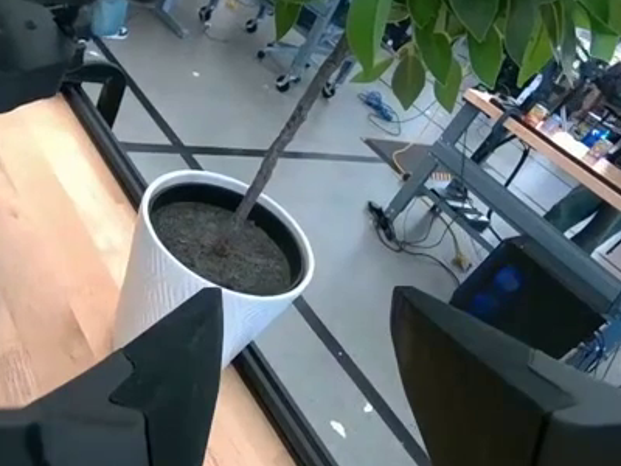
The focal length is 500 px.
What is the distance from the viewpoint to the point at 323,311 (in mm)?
2305

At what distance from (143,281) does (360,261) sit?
2.517 m

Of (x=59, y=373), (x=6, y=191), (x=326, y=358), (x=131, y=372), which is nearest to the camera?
(x=131, y=372)

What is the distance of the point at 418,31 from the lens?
0.709 feet

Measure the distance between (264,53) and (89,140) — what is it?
14.271 ft

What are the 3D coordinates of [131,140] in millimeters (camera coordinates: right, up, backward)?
(-907, 466, -2424)

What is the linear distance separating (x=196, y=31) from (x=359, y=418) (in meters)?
3.517

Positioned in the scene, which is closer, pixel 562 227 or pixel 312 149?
pixel 562 227

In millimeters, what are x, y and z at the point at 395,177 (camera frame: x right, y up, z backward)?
(643, 432, -3976)

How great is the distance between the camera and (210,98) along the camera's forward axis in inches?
128.32

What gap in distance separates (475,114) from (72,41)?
3048 millimetres

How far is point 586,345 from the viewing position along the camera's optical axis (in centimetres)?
265.9

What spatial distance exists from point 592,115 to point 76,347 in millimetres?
2903

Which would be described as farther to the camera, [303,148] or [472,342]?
[303,148]

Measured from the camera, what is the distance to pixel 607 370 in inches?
108.62

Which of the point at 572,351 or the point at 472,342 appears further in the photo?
the point at 572,351

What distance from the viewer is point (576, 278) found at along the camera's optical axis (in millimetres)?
2721

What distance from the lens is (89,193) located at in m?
0.504

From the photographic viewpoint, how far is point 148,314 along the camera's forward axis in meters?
0.334

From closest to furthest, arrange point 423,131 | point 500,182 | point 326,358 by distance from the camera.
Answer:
point 326,358 → point 500,182 → point 423,131

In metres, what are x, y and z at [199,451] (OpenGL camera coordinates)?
(-0.019, -0.036, -0.082)

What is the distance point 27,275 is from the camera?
389 mm

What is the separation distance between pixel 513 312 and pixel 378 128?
2.213m
